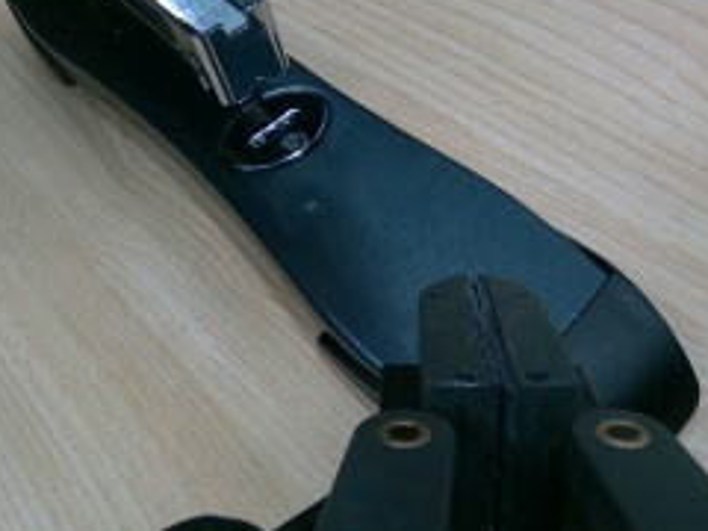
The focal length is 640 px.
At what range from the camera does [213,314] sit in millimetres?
150

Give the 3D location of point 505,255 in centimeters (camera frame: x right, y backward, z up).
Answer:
(3.0, -12.5, 0.2)

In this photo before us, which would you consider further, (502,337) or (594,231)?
(594,231)

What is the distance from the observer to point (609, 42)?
17.4cm

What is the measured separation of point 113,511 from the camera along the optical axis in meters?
0.128

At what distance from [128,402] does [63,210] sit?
64 millimetres

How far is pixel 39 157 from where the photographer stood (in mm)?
193

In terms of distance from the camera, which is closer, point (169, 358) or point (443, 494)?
point (443, 494)

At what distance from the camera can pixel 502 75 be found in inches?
6.90

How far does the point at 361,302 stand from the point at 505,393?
6.0 centimetres

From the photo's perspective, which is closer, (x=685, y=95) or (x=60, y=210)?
(x=685, y=95)

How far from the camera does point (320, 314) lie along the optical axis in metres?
0.131

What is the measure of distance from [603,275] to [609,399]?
0.025 m

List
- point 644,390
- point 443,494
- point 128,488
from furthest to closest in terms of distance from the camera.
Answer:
point 128,488 → point 644,390 → point 443,494

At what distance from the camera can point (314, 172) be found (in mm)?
148

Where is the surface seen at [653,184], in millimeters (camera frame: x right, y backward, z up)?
(70, -145, 19)

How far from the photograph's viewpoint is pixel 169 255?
16.2 centimetres

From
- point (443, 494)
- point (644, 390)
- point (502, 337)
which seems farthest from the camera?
point (644, 390)

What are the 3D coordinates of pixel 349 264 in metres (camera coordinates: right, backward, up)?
(-0.001, -0.133, 0.000)

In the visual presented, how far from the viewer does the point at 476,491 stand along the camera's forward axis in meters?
0.071

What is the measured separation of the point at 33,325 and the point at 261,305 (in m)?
0.056

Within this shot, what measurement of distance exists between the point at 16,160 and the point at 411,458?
174mm
